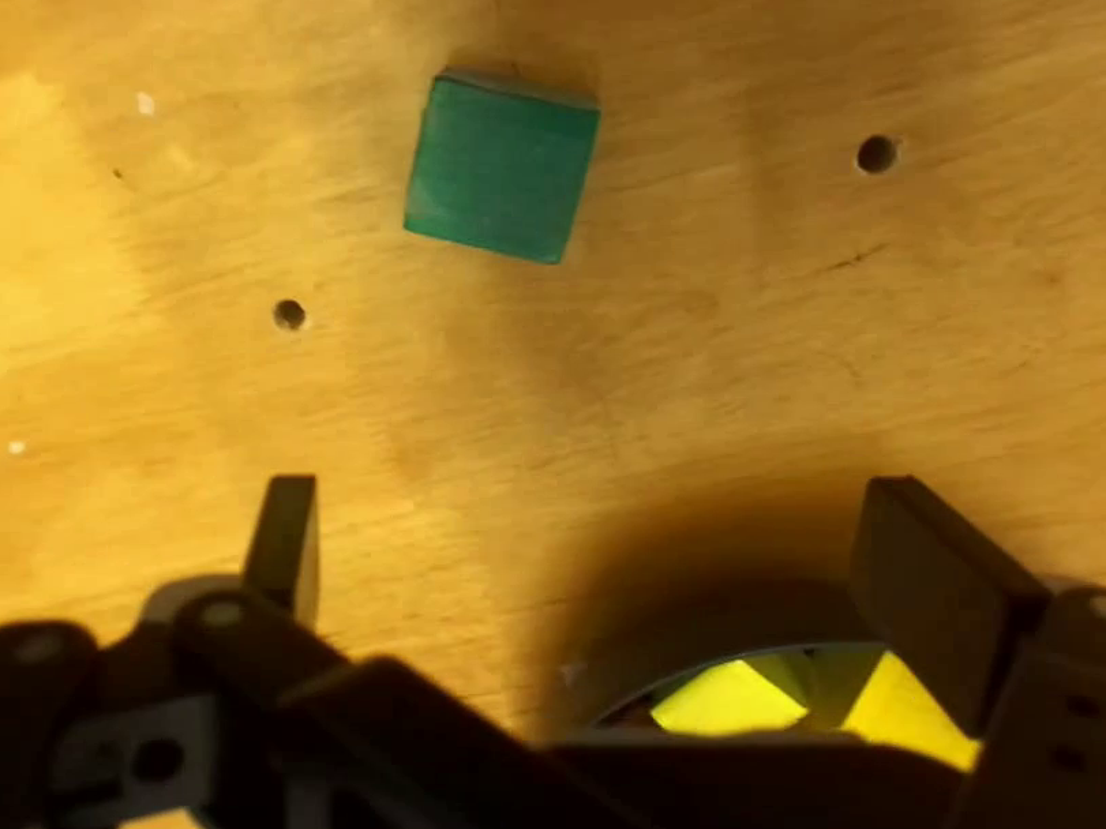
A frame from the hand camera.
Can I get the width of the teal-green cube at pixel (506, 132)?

0.039 m.

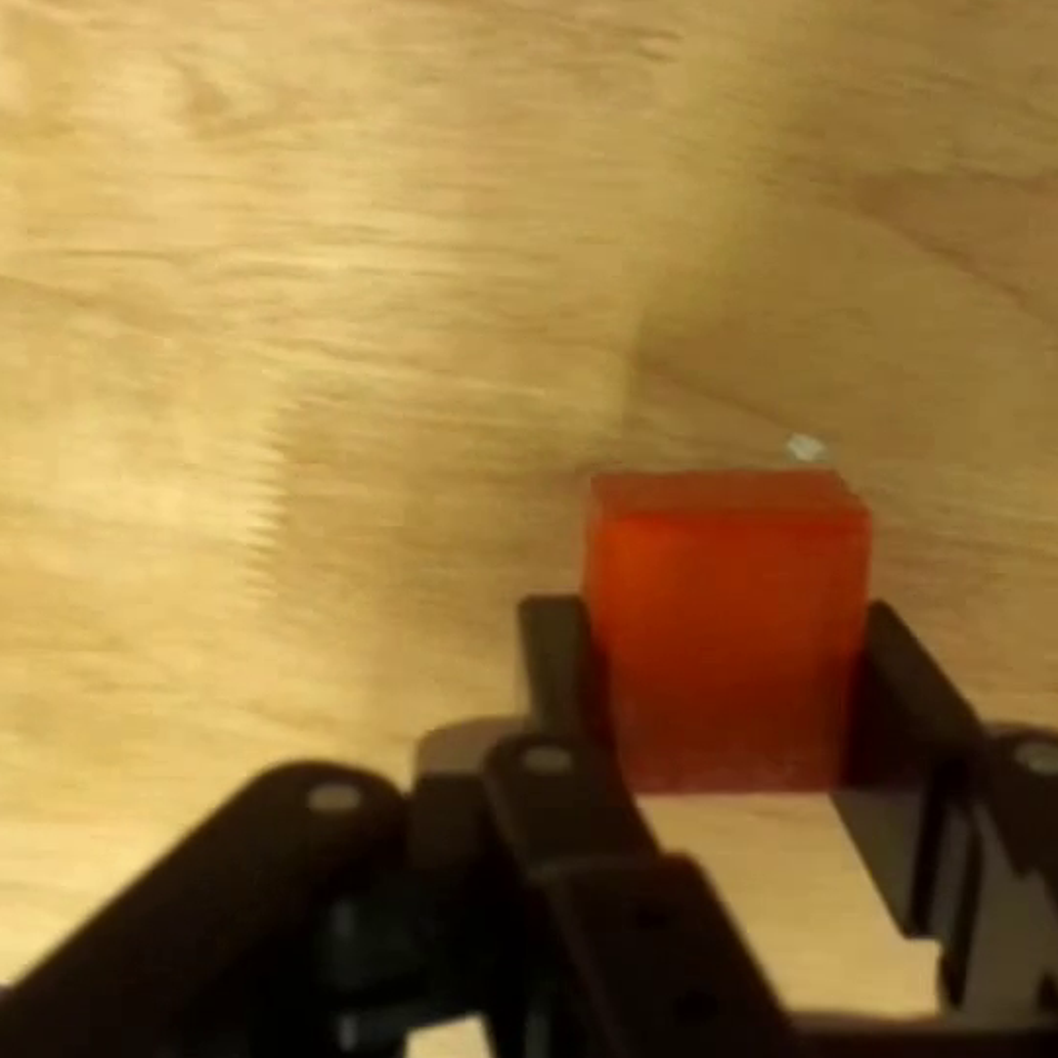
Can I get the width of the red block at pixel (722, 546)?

0.029 m.

